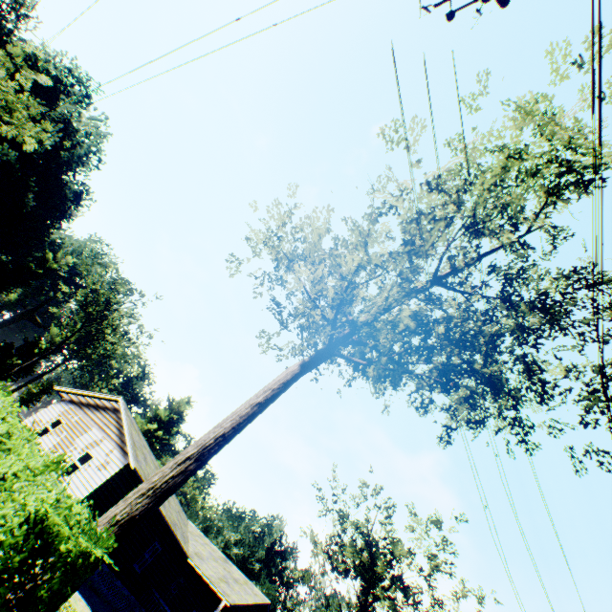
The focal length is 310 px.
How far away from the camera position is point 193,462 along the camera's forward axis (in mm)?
7176

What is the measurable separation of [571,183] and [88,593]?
2764 cm

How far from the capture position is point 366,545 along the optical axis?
97.4 ft

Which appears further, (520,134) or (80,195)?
(80,195)

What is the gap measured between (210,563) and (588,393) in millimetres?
26128

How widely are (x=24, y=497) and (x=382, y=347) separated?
16.5 m

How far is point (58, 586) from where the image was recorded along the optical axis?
11.4ft

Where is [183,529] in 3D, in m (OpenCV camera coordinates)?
(-9.45, 17.17, 23.53)

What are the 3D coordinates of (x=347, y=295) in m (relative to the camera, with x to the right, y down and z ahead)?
(1.43, -0.35, 10.52)

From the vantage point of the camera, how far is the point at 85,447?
18.9 m

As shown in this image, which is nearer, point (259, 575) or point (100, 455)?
point (100, 455)

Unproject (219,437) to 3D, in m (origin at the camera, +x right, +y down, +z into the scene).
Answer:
(-2.19, 3.33, 7.74)

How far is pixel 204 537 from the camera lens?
1062 inches

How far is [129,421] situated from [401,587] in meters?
28.7

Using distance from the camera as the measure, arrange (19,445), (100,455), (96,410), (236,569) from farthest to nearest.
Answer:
1. (236,569)
2. (96,410)
3. (100,455)
4. (19,445)

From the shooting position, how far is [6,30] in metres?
53.2

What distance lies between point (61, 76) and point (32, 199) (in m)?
32.1

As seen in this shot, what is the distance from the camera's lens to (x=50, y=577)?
135 inches

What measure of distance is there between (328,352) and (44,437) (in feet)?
70.1

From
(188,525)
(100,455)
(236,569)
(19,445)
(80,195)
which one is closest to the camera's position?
(19,445)

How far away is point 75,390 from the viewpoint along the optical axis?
75.9ft

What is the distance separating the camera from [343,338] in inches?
431

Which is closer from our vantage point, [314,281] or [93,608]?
[314,281]
